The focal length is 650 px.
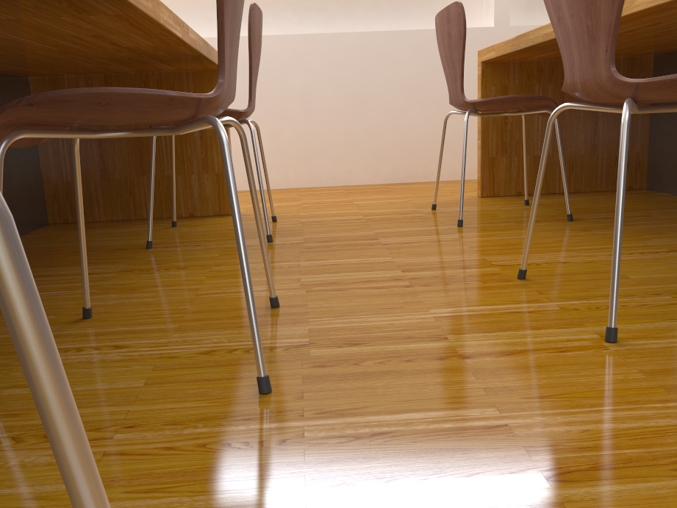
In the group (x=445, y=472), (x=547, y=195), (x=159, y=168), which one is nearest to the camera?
(x=445, y=472)

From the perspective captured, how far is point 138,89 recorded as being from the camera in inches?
31.5

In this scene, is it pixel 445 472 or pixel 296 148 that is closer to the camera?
pixel 445 472

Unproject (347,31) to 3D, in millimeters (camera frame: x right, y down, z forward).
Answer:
(48, -1225, 3590)

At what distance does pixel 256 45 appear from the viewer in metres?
1.95

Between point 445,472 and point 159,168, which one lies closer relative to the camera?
point 445,472

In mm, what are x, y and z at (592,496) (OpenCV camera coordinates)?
(236, 226, 607)

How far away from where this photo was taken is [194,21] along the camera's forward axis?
3528mm

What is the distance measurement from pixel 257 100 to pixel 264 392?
2761 millimetres

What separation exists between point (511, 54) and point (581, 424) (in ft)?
6.20

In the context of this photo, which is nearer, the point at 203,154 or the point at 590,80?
the point at 590,80

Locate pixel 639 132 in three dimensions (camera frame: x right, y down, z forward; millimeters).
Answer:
(1277, -514, 2773)

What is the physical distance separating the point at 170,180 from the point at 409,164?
146 cm

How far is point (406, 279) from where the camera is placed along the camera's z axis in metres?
1.44

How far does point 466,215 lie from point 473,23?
5.73 ft

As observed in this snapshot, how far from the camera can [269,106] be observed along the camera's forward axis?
3.43 m

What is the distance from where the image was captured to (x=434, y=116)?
3494 mm

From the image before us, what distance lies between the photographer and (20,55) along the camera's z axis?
1745 mm

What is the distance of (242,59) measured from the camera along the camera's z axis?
3.38m

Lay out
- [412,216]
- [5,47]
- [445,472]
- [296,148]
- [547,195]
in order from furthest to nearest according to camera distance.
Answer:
[296,148] → [547,195] → [412,216] → [5,47] → [445,472]

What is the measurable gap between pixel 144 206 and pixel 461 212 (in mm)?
1243

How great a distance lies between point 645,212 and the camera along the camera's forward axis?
2.21 meters

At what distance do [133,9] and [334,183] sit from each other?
242 cm
